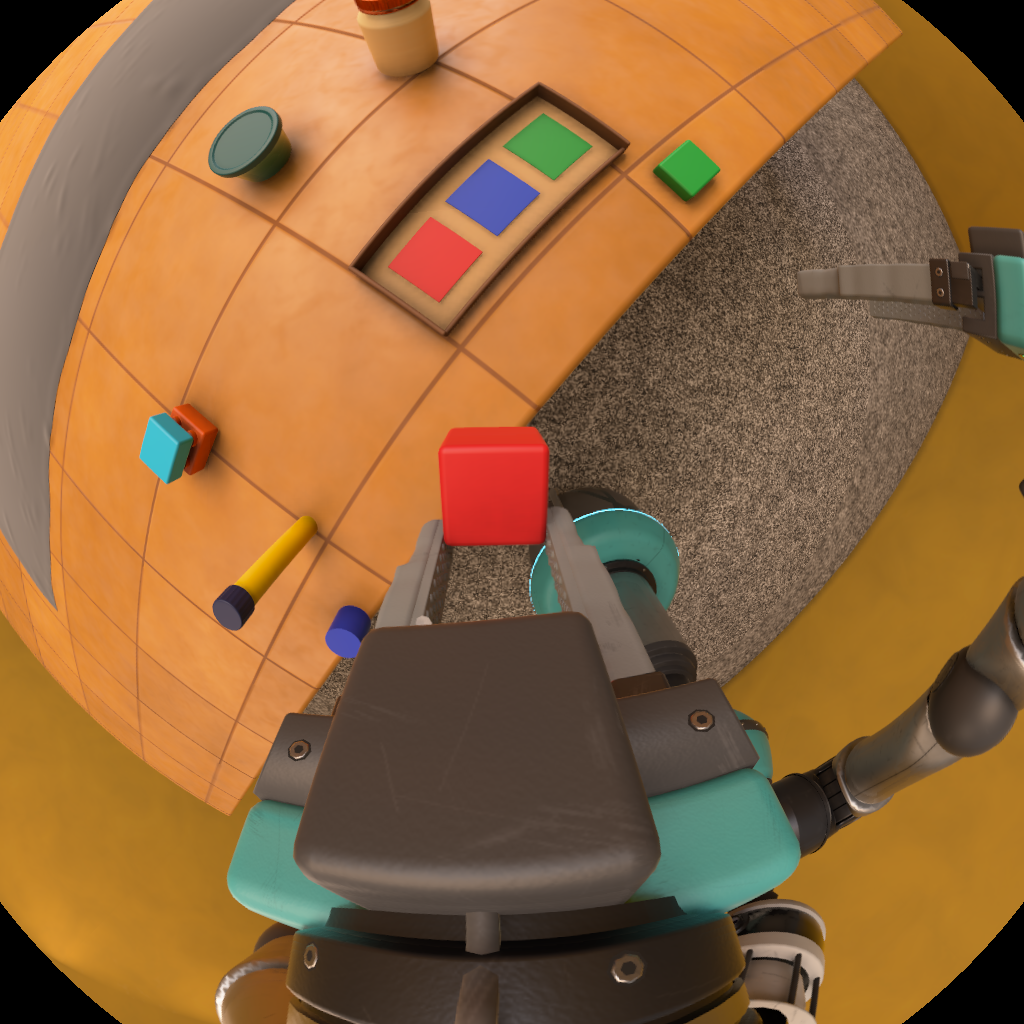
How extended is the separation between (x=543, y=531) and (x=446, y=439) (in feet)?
0.167

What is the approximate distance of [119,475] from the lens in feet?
0.997

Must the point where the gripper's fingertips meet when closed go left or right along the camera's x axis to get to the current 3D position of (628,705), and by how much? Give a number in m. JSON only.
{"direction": "right", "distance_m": 0.026}

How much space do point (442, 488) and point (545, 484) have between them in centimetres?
3.7

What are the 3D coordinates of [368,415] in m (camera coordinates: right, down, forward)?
(-0.123, -0.083, 0.310)

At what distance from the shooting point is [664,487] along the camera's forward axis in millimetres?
1157

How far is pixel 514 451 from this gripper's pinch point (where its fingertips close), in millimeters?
45

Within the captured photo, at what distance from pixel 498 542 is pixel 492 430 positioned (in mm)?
47

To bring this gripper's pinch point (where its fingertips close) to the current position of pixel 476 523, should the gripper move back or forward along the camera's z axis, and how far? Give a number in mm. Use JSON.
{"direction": "back", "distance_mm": 24}

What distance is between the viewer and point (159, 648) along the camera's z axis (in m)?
0.406

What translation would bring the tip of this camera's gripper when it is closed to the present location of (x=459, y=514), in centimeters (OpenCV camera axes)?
(-1.3, -0.7, -2.6)

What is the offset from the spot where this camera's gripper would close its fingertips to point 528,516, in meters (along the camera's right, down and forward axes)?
(0.013, -0.007, -0.024)

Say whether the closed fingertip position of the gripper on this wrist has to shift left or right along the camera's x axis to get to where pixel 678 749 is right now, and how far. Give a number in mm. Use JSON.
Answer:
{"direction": "right", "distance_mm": 32}

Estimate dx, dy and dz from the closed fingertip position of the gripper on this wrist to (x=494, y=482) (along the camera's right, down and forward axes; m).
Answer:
(0.000, -0.019, -0.030)

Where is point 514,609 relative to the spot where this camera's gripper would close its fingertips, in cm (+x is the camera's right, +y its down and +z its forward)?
(1.5, 32.5, 112.8)

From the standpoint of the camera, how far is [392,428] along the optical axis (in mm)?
315

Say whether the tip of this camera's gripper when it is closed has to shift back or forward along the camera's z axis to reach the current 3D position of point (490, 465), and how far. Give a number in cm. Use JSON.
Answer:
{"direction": "back", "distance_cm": 3.3}

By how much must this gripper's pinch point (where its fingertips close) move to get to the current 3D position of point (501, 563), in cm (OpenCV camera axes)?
(-2.7, 15.5, 105.7)

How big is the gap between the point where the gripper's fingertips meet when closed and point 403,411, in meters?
0.190

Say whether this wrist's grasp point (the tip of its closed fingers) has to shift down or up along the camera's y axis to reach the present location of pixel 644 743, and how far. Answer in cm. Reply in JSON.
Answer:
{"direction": "down", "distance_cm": 2.7}
